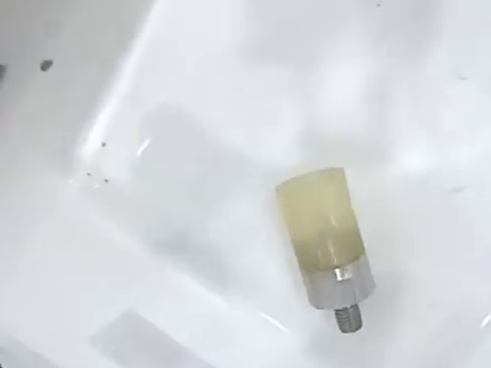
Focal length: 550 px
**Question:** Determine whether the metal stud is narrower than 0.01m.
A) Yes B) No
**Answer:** B

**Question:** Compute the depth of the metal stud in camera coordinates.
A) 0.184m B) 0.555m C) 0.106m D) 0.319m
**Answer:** A

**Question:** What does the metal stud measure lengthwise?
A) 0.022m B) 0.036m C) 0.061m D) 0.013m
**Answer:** C

